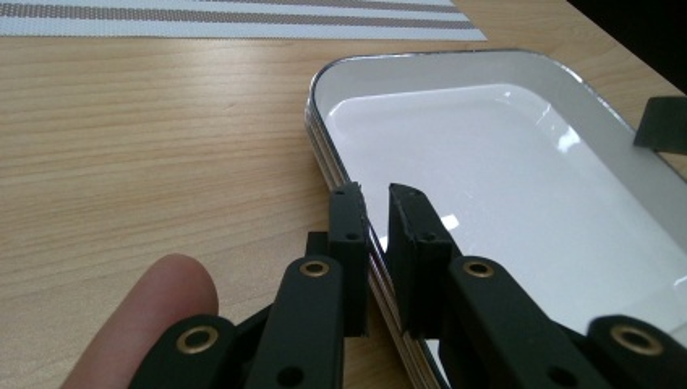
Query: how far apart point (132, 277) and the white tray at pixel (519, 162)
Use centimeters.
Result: 17.1 cm
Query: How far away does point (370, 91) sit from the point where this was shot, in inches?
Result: 6.8 in
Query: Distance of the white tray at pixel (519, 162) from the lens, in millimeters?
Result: 173 mm
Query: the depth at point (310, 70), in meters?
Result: 0.195 m
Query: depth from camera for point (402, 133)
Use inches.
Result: 6.6 in
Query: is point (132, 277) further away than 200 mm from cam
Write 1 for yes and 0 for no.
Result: 0
